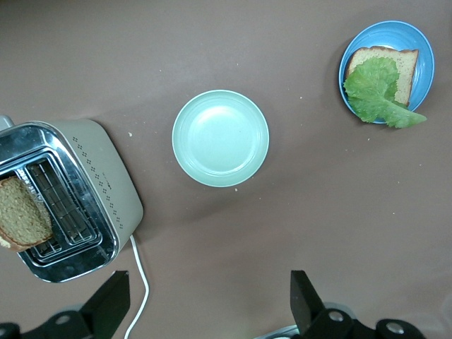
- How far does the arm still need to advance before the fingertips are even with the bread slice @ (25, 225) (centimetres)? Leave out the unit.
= 23.3
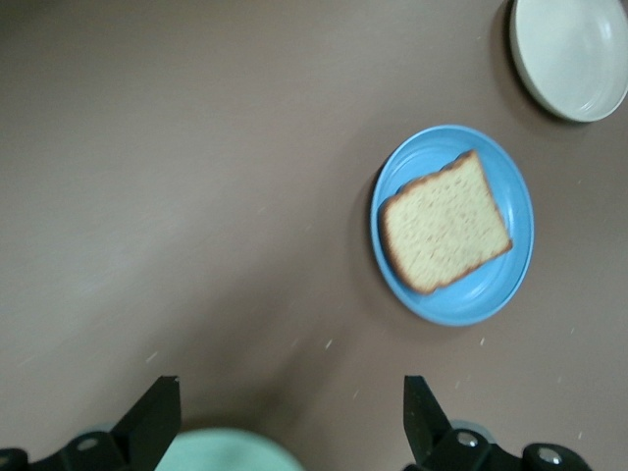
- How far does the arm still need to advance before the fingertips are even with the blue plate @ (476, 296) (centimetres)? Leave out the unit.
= 23.3
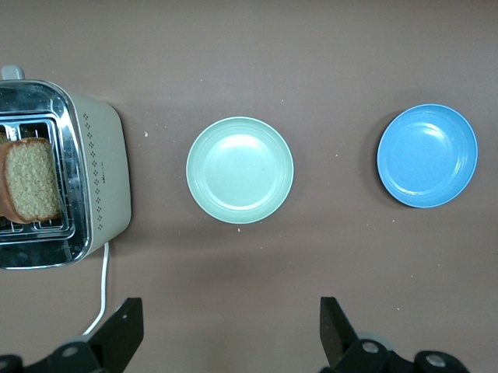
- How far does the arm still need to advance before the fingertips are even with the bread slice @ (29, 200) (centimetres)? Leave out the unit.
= 20.9
